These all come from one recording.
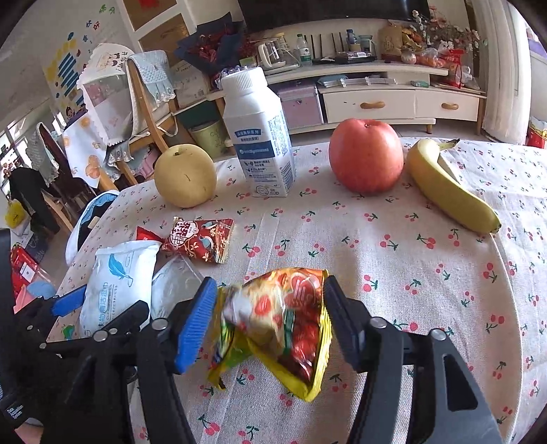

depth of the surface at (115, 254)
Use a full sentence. The surface at (115, 254) has a depth from the camera of 0.18 meters.
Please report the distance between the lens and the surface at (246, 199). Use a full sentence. The camera sees the surface at (246, 199) at a depth of 0.25 meters.
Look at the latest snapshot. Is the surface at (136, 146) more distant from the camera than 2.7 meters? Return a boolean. False
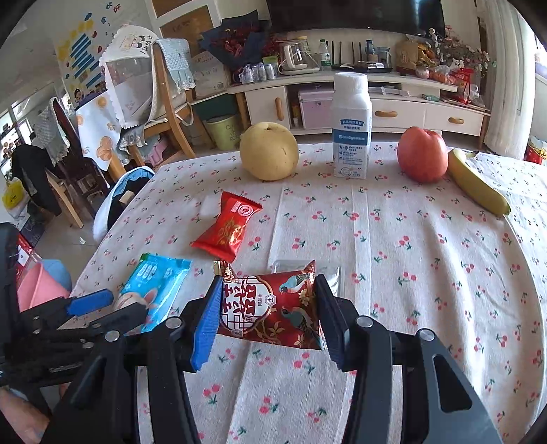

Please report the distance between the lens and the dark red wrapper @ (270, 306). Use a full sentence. From the viewpoint of this photo, the dark red wrapper @ (270, 306) is 0.10 meters away.
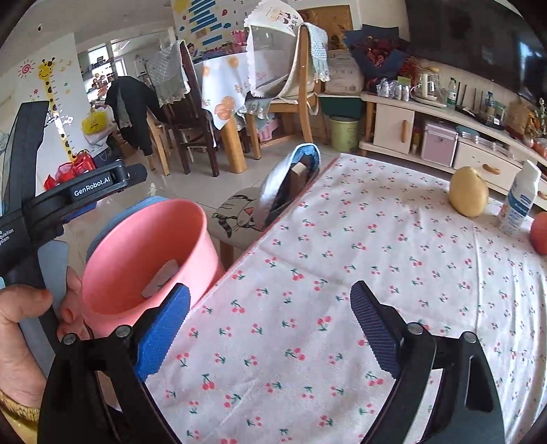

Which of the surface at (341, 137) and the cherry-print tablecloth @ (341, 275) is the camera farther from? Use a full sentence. Between the cherry-print tablecloth @ (341, 275) and the surface at (341, 137), the one that lies farther from the camera is the surface at (341, 137).
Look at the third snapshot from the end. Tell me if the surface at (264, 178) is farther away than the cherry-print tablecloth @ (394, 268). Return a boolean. True
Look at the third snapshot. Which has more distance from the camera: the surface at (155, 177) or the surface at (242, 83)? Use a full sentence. Of the surface at (242, 83) and the surface at (155, 177), the camera is farther from the surface at (155, 177).
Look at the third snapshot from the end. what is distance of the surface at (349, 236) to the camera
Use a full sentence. The surface at (349, 236) appears at a camera distance of 0.18 meters.
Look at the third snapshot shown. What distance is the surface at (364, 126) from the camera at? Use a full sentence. The camera sees the surface at (364, 126) at a depth of 1.30 meters.
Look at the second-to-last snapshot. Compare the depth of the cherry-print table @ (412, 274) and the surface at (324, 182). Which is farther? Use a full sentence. Between the cherry-print table @ (412, 274) and the surface at (324, 182), the object deeper in the scene is the surface at (324, 182).
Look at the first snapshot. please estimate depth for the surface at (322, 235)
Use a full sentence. The scene depth at the surface at (322, 235) is 0.19 meters.
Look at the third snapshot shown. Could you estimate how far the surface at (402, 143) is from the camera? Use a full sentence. The z-distance from the camera to the surface at (402, 143) is 1.11 meters.
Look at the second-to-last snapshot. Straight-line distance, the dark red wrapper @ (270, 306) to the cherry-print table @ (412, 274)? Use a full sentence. In the real scene, the dark red wrapper @ (270, 306) and the cherry-print table @ (412, 274) are separated by 0.14 meters, point to point.
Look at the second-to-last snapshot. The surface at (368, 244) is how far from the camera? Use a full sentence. The scene depth at the surface at (368, 244) is 0.20 meters.
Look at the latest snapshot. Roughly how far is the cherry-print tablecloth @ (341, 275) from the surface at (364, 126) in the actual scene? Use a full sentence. The actual distance between the cherry-print tablecloth @ (341, 275) and the surface at (364, 126) is close to 1.39 meters.
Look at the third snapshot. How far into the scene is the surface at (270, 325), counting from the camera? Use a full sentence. The camera is separated from the surface at (270, 325) by 0.20 meters.
